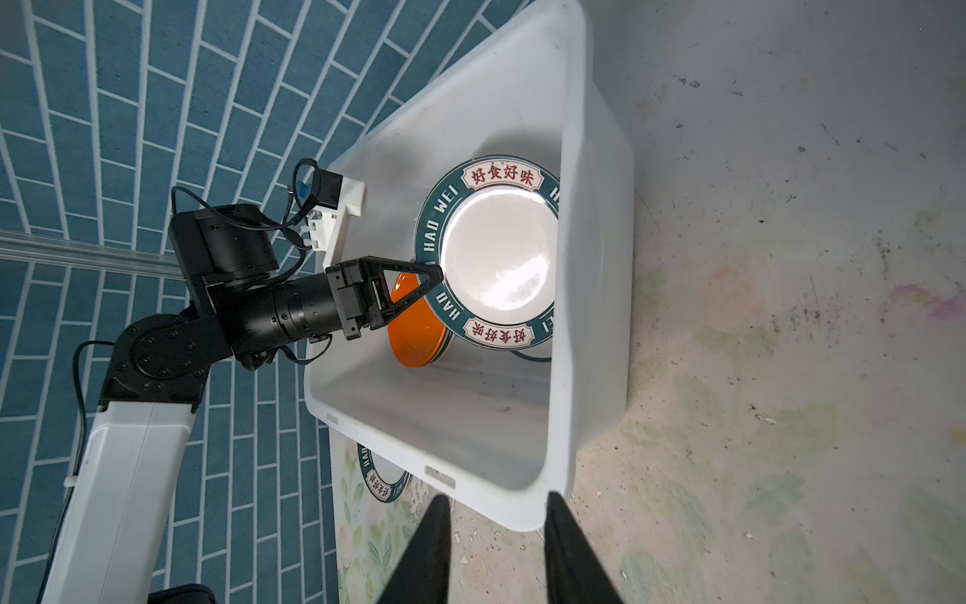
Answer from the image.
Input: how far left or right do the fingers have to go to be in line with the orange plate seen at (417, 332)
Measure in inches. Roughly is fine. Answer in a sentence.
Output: The arm's lateral step to align the jaws with the orange plate seen at (417, 332) is 4 in to the left.
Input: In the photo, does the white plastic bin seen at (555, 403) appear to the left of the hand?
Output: no
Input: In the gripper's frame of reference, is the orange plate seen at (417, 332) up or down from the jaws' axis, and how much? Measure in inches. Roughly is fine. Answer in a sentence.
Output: The up/down offset of the orange plate seen at (417, 332) from the tool axis, in the end effector's frame, is 6 in down.
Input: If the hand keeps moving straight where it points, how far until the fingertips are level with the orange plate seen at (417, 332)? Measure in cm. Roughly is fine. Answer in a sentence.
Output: Depth-wise, along the approach, the orange plate seen at (417, 332) lies in front of the fingers by 37 cm.
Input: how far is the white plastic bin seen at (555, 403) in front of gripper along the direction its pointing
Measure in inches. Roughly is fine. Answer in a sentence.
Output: Projected onto the approach axis, the distance from the fingertips to the white plastic bin seen at (555, 403) comes to 3 in.
